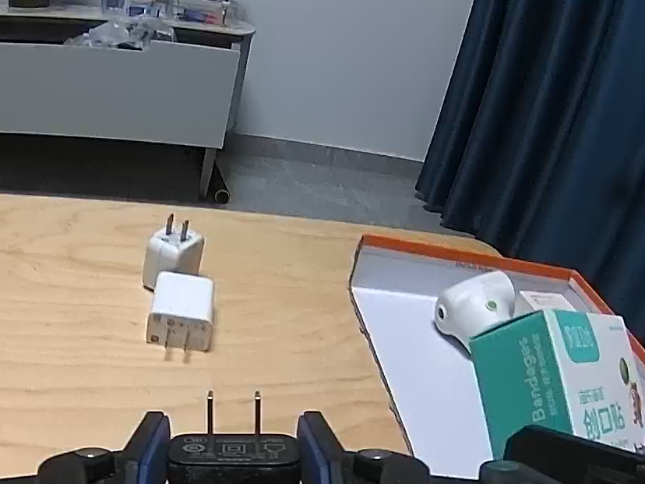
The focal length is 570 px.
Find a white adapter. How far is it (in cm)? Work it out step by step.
Pixel: (179, 319)
Edges: (151, 306), (212, 315)
Size in the image = sqrt((212 - 151)**2 + (315 - 306)**2) = 62 px
Physical size ~ 3.3 cm
Depth = focal length * physical size / size in the image = 570 * 3.3 / 62 = 30.3 cm
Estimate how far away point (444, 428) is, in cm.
30.1
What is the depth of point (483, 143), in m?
1.278
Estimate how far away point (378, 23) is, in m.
1.350
